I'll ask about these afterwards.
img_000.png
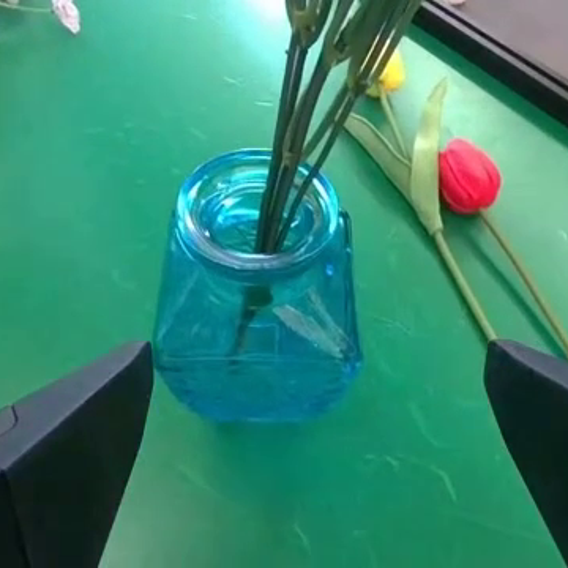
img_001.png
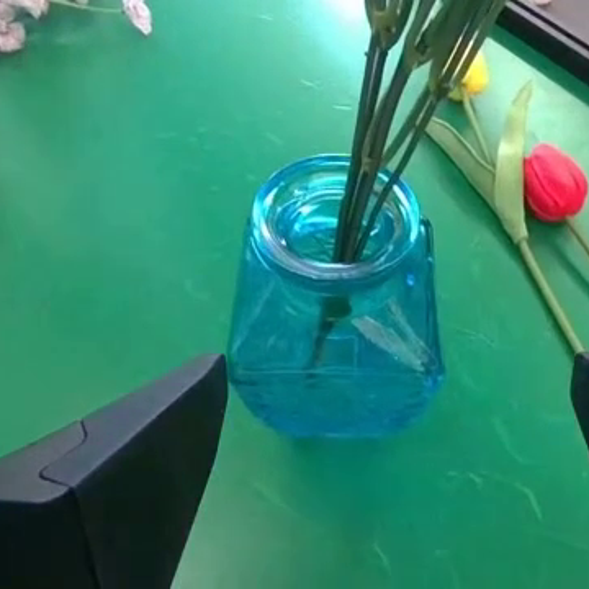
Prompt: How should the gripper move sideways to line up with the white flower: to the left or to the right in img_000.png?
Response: left

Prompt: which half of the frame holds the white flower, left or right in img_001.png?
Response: left

